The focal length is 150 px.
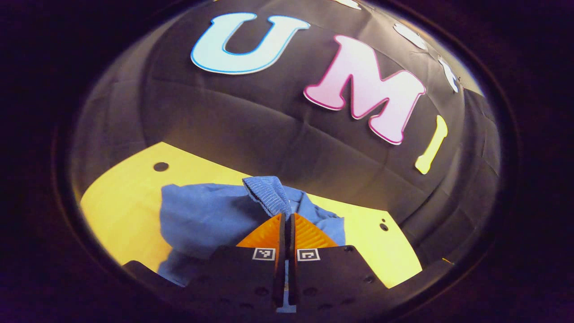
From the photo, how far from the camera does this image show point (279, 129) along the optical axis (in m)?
0.366

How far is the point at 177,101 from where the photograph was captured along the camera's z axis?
30.8cm

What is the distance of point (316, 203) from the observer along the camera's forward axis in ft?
1.457

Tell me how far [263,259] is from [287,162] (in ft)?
1.213

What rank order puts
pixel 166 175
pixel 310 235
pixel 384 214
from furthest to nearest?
1. pixel 384 214
2. pixel 166 175
3. pixel 310 235

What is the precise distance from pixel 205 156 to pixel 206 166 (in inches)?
1.83

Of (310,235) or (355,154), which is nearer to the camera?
(310,235)

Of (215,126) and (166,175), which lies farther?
(215,126)

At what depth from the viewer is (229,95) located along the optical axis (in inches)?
12.21

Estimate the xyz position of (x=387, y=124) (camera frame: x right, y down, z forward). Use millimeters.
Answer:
(290, -130, 323)

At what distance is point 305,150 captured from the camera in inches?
15.75

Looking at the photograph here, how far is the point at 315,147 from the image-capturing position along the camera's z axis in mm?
392

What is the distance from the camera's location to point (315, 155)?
0.406 m

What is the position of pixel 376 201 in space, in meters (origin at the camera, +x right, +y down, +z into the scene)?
(0.389, 0.182, 0.512)

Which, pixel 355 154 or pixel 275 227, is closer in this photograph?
pixel 275 227

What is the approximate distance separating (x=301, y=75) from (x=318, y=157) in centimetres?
25.8

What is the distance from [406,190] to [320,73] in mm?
635

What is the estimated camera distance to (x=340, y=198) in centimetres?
49.9

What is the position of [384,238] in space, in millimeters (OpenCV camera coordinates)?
(349, 298, 350)

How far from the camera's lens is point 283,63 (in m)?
0.260

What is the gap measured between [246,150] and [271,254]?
0.374 meters

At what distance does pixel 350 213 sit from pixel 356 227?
7.7 centimetres

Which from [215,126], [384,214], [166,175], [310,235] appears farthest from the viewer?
[384,214]
